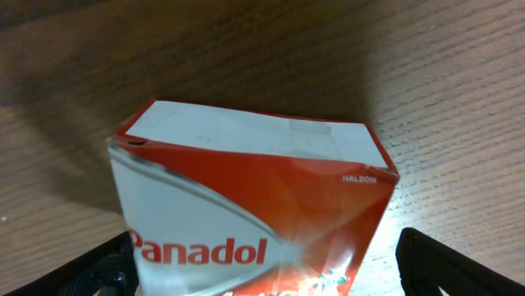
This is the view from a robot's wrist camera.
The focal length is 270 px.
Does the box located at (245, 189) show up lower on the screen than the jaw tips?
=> No.
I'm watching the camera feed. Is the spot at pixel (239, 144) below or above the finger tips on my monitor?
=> In the frame, the spot at pixel (239, 144) is above the finger tips.
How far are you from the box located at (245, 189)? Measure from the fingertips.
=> About 4.0 centimetres from the box.
